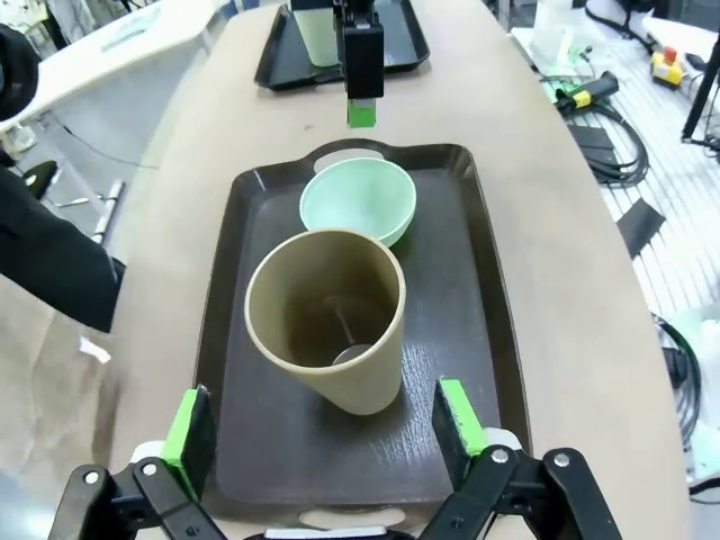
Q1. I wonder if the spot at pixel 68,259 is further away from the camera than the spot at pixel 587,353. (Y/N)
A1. Y.

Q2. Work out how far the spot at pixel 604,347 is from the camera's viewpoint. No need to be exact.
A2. About 33 centimetres.

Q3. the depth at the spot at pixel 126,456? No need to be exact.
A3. About 35 centimetres.

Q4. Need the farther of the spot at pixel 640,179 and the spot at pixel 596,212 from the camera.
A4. The spot at pixel 640,179.

